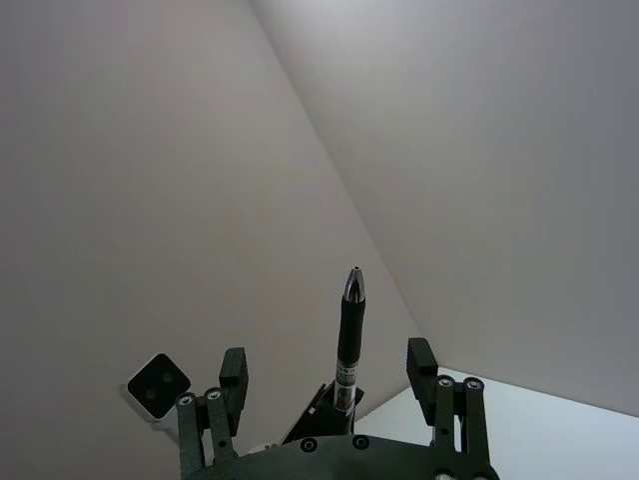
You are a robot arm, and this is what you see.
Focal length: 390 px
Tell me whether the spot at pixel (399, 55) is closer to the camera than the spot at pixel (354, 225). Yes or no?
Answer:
Yes
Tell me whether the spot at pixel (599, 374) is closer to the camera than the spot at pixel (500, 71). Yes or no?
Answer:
No
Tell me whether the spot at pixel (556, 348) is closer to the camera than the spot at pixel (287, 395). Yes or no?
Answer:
Yes
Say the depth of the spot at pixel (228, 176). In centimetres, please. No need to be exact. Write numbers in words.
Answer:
Eighty-one centimetres
